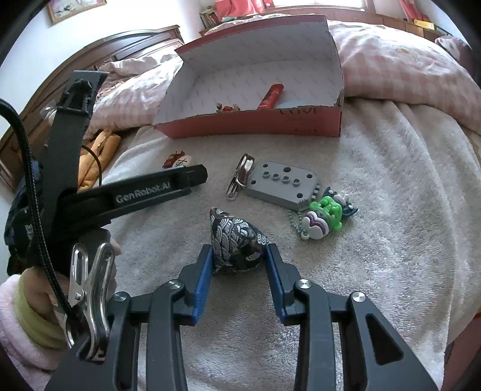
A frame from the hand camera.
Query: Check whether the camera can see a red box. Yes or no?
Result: yes
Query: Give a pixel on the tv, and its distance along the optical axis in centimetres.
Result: This image doesn't seem to have a tv in it.
